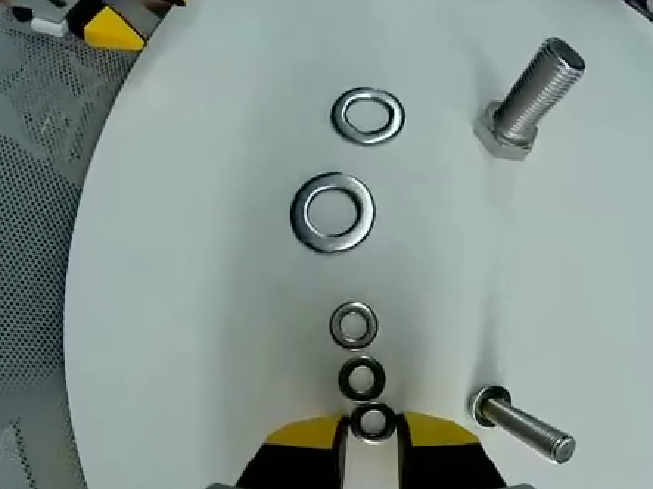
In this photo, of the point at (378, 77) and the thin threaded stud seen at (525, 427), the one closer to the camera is the thin threaded stud seen at (525, 427).
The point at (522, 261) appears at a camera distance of 4.8 inches.
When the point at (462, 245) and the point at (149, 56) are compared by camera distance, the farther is the point at (149, 56).
